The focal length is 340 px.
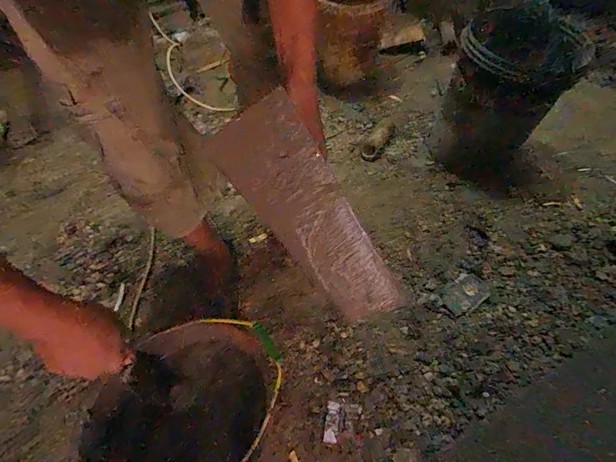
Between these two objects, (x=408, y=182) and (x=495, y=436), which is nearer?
(x=495, y=436)

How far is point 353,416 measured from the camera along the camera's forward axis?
2.357ft

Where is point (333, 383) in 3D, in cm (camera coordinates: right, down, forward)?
(5.7, 34.0, 76.2)

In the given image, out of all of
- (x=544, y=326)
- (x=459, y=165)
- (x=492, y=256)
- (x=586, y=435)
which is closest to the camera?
(x=586, y=435)

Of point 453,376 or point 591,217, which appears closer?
point 453,376

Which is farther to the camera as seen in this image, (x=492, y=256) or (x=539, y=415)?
(x=492, y=256)

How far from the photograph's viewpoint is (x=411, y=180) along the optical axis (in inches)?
43.48

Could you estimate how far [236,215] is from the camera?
1.016 meters

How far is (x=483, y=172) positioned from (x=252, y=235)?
747 millimetres

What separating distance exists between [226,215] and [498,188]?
831 mm

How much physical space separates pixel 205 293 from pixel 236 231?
19.5 cm

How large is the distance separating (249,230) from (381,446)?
62.1 centimetres

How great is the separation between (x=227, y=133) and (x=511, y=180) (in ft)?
2.772

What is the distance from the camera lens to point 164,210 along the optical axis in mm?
998

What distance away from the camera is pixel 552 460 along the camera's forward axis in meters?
0.653

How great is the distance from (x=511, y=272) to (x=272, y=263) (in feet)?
2.107

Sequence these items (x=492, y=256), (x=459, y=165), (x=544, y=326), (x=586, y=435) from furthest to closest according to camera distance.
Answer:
(x=459, y=165) > (x=492, y=256) > (x=544, y=326) > (x=586, y=435)

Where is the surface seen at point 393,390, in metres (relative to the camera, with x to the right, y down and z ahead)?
(0.187, 0.350, 0.749)

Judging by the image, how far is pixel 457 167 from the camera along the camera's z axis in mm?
1083

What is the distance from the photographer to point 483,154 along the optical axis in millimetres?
991

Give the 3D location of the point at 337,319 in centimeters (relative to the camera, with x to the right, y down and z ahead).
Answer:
(7.2, 21.6, 83.8)

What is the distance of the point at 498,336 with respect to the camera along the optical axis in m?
0.810

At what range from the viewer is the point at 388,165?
110.2 centimetres
